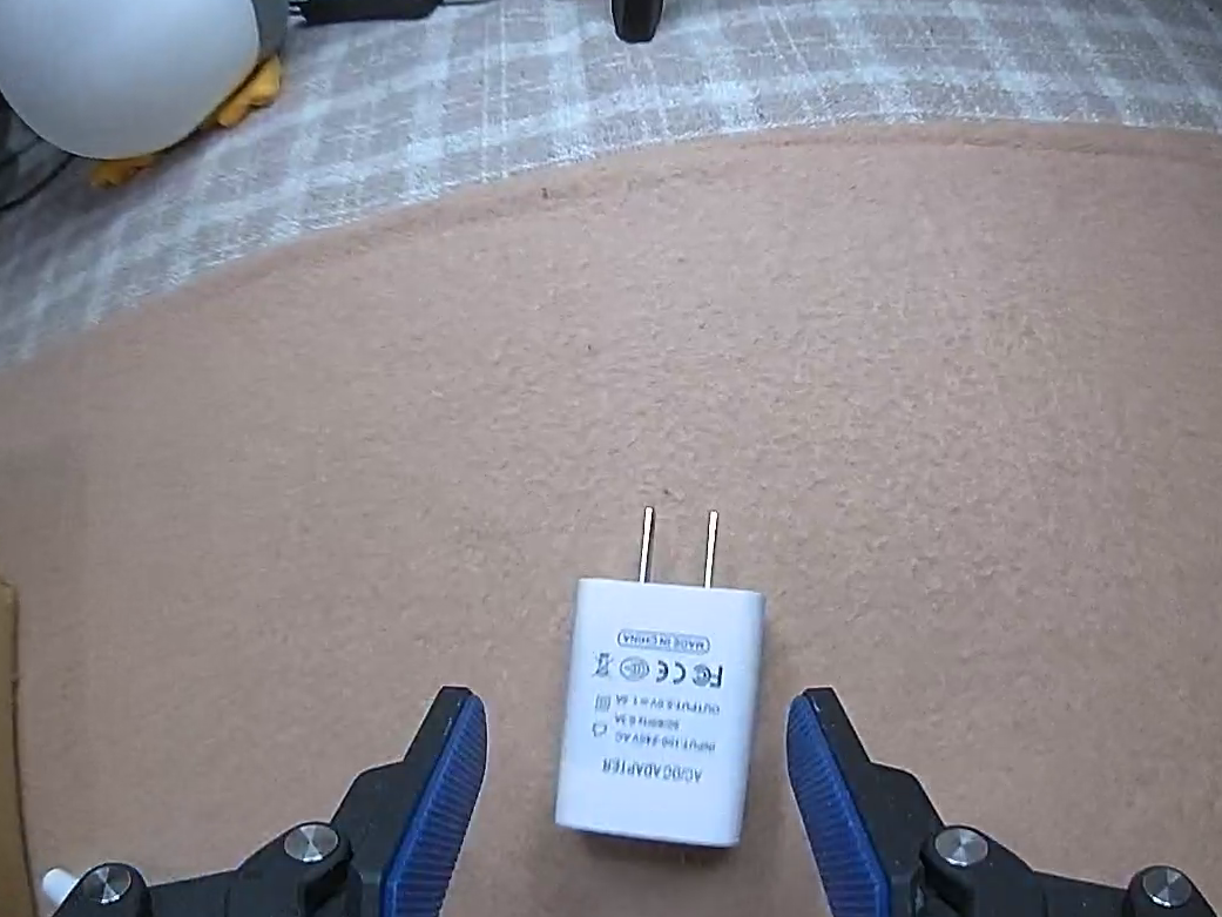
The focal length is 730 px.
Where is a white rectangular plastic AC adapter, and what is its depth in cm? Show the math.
Location: (661, 726)
Opposite edges: (569, 667), (759, 685)
Size in the image = √((759 - 569)² + (685 - 667)²) = 191 px
True size ≈ 3.4 cm
Depth = focal length · true size / size in the image = 730 · 3.4 / 191 = 13.0 cm
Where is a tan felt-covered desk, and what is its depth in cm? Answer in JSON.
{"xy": [1042, 467], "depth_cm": 14.7}
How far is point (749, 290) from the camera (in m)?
0.17
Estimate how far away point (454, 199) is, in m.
0.19
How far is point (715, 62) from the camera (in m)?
0.20
